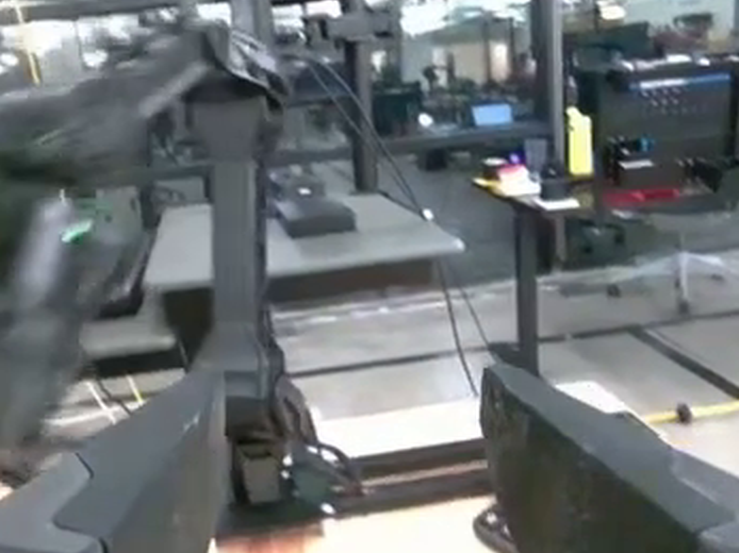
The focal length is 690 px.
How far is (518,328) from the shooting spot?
2776 millimetres

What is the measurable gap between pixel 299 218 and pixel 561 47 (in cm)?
299.4

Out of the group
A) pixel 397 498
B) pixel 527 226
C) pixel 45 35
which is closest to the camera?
pixel 397 498

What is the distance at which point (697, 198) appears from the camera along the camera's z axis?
2.262 metres

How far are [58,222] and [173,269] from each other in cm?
65.9

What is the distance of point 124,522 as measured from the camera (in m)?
0.059

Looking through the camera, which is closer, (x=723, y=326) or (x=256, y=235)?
(x=256, y=235)

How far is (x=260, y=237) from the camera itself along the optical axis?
23.08 inches

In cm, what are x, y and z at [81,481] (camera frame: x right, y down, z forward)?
(-2.8, 2.0, 6.5)

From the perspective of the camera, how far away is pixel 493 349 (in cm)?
308.3

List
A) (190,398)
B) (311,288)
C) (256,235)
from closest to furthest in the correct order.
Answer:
(190,398) → (256,235) → (311,288)

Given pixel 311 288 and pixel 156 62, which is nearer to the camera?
pixel 156 62

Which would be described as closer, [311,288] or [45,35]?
[311,288]

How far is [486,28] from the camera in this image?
3585 millimetres

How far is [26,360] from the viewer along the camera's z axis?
29.7 cm

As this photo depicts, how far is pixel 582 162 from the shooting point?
8.623ft

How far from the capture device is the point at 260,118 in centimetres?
57.0

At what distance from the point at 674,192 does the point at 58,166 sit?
227.4 cm

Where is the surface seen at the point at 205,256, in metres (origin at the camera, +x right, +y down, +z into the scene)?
(-0.243, -0.030, 0.998)

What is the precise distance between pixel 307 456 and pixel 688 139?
199.2cm

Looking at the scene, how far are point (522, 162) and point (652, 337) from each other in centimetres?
100.1

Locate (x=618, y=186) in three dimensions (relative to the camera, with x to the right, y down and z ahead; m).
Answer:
(0.775, -0.285, 2.260)

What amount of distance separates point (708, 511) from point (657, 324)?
135.07 inches
